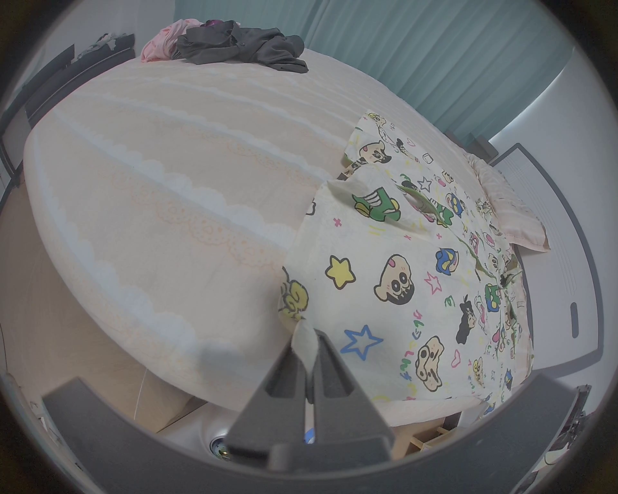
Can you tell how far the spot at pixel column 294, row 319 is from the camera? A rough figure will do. around 9 centimeters
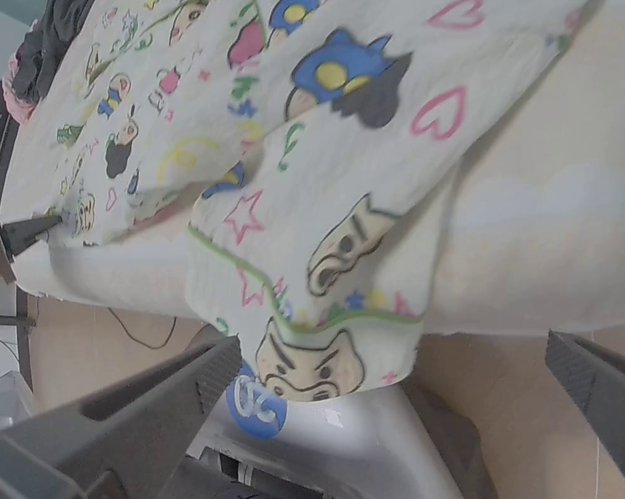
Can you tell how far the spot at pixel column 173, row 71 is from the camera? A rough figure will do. around 20 centimeters
